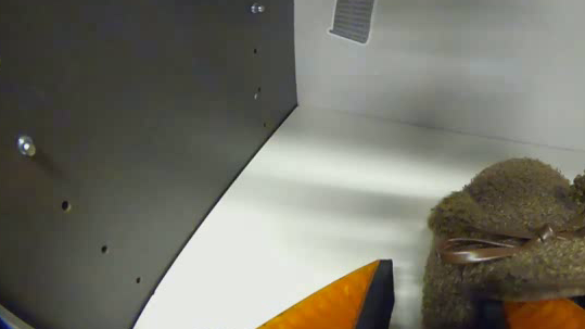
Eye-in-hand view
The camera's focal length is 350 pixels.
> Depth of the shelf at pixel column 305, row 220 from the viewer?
204 mm.
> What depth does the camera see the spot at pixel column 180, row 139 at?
169 mm.
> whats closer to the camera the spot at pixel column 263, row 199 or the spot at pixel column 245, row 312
The spot at pixel column 245, row 312.
